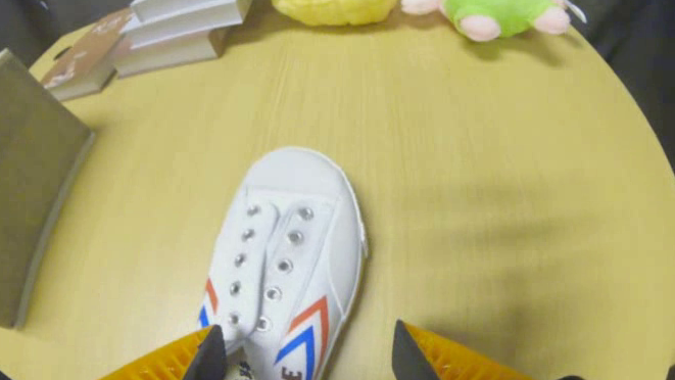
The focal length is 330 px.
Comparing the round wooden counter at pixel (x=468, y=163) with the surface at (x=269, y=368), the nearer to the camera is the surface at (x=269, y=368).
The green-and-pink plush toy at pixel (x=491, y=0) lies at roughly 27.2 cm from the camera.
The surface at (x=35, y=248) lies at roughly 24.1 cm from the camera.
